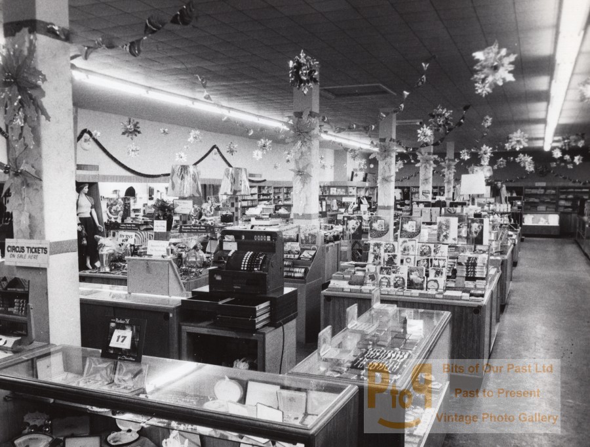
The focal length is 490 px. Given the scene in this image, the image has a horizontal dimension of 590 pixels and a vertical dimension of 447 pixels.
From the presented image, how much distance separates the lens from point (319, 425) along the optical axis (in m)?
1.87

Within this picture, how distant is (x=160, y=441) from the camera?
270cm

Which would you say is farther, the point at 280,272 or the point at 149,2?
the point at 149,2

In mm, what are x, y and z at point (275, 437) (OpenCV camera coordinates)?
(-75, 803, 1849)

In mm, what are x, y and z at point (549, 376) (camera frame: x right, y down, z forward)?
(2796, 1681, 5414)

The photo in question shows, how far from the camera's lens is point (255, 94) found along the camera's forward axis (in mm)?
11734

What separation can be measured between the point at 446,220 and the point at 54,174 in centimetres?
423

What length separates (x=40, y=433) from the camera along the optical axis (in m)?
2.59

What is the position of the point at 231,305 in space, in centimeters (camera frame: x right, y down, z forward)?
(-50, 65, 389)

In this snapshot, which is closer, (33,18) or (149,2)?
(33,18)

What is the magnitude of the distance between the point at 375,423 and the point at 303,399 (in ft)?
1.92

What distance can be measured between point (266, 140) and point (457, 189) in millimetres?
7853

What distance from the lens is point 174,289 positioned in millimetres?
4656

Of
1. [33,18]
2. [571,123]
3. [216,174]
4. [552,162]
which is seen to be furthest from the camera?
[552,162]

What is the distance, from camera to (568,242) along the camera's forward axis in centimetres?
2097

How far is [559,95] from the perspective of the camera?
10.8 metres

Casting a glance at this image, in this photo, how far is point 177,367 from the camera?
2684 mm

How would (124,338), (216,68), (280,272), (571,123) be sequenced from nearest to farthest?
(124,338) < (280,272) < (216,68) < (571,123)

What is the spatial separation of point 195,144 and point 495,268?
12.7 metres

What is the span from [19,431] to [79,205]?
27.3 ft

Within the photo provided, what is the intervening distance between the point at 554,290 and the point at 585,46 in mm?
4966

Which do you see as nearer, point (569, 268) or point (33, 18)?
point (33, 18)

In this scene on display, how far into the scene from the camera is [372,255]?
18.3 ft
